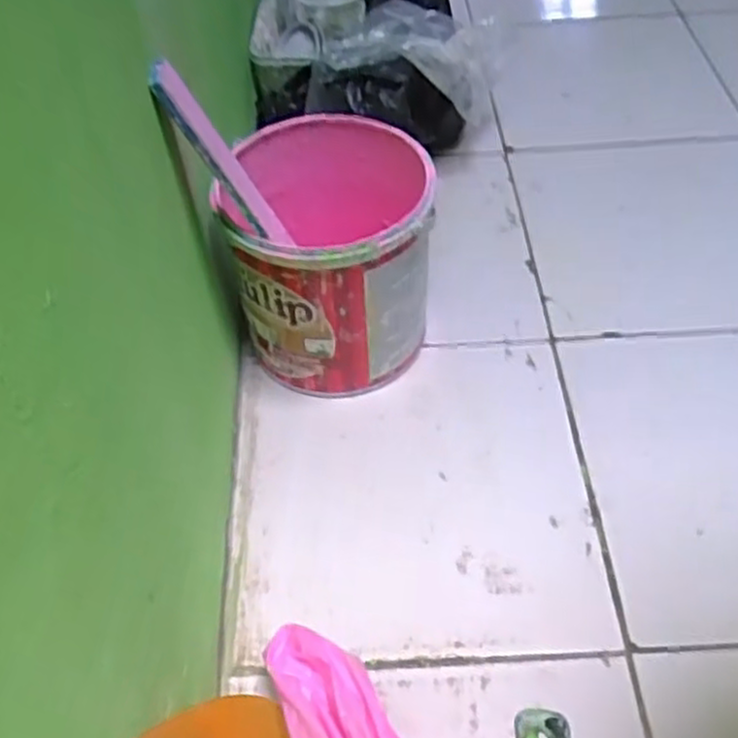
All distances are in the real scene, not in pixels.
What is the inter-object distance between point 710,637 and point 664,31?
94.3cm

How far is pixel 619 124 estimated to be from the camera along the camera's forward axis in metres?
0.979

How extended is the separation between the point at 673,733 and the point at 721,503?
0.204m

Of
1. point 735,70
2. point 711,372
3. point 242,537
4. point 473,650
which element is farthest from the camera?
point 735,70

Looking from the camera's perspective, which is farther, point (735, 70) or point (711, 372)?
point (735, 70)

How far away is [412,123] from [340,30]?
0.223 metres

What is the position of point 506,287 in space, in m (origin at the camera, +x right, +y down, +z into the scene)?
(0.148, -0.087, 0.830)

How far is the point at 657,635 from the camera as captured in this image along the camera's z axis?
0.586 metres

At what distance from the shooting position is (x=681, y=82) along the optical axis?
105.2 cm

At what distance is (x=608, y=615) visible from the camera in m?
0.595

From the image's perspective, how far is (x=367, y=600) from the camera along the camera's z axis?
613 mm

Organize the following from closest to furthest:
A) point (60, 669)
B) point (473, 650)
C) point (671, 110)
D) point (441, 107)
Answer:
point (60, 669) < point (473, 650) < point (441, 107) < point (671, 110)

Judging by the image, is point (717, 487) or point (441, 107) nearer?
point (717, 487)

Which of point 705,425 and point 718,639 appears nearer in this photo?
point 718,639

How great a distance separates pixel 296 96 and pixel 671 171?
0.466m

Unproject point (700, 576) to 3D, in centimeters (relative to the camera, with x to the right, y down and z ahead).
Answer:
(26.7, 16.7, 62.0)

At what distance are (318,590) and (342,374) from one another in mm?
195

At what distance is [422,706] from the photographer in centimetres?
56.3

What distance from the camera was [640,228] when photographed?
2.880 feet

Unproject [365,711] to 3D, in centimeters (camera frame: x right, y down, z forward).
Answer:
(-0.2, 20.4, 46.0)

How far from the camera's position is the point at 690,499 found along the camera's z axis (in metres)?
0.664

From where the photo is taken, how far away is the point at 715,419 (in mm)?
719

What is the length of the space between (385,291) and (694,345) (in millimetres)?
336
